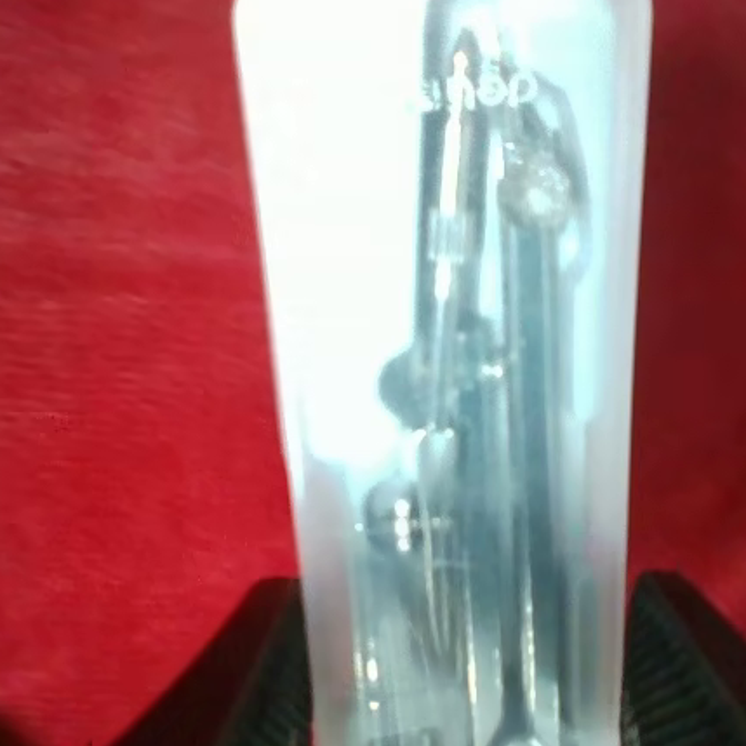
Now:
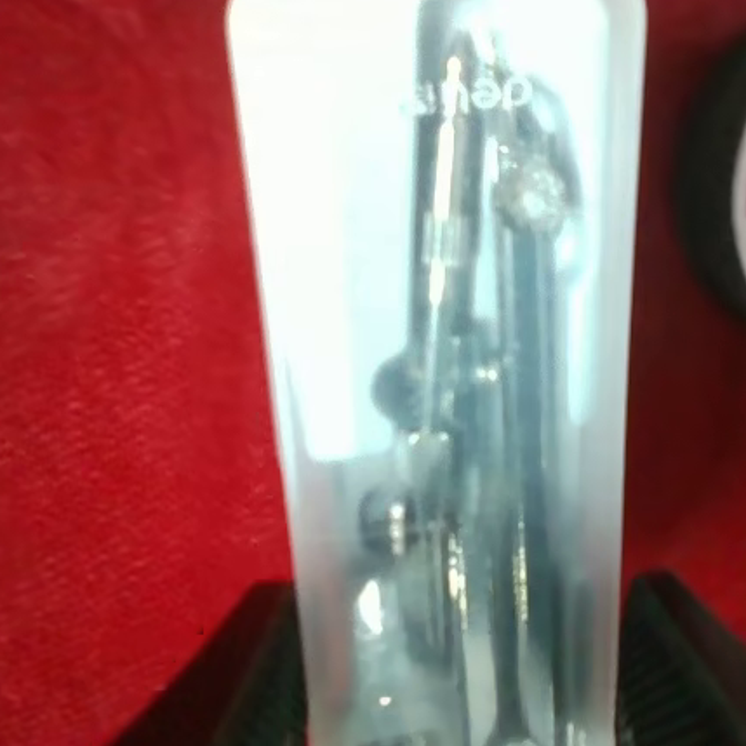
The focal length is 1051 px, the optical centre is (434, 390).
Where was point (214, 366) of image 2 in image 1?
[743, 588]
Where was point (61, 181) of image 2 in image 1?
[708, 423]
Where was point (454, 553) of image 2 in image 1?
moved
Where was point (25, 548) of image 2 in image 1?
hidden
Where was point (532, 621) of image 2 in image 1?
moved
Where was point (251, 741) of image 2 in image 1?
on the gripper
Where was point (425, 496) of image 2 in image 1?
moved
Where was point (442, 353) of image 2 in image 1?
moved
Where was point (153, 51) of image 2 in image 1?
out of view
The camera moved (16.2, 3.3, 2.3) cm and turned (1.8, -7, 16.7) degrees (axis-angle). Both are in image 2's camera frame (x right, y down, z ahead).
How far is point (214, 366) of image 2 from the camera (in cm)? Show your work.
In image 1: (743, 588)
Lens distortion: small
With the camera's turn undone = (743, 588) rotated by (-1.8, 7, -16.7) degrees = (941, 510)
Shift in x = 941 - 214 = 727 px
Pixels from centre = 941 - 434 = 507 px
Depth = (focal length * move right - pixels from centre * move ahead) / shift = (1051 * 16.2 - 507 * 2.3) / 727 = (17026.2 - 1166.1) / 727 = 15860.1 / 727 = 21.8 cm
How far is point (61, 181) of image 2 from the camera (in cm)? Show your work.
In image 1: (708, 423)
Lens distortion: small
With the camera's turn undone = (708, 423) rotated by (-1.8, 7, -16.7) degrees = (851, 355)
Shift in x = 851 - 61 = 790 px
Pixels from centre = 851 - 434 = 417 px
Depth = (focal length * move right - pixels from centre * move ahead) / shift = (1051 * 16.2 - 417 * 2.3) / 790 = (17026.2 - 959.1) / 790 = 16067.1 / 790 = 20.3 cm
